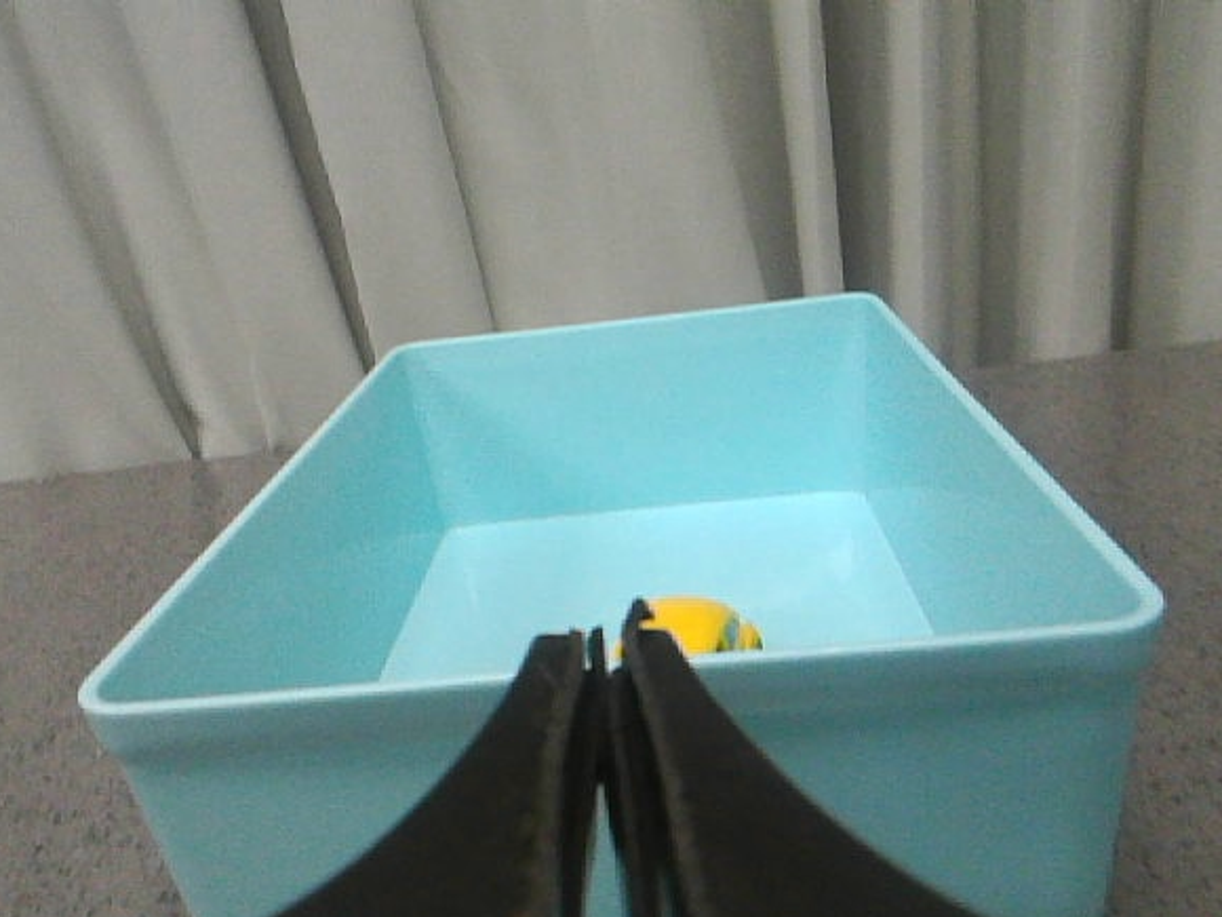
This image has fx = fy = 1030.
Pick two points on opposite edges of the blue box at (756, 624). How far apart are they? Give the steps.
Physical size ≈ 23.8 cm
Edges: (152, 610), (1155, 634)
Size in pixels = sqrt((1155 - 152)^2 + (634 - 610)^2) = 1003 px
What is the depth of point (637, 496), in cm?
53.4
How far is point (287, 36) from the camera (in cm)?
62.0
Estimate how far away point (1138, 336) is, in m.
0.720
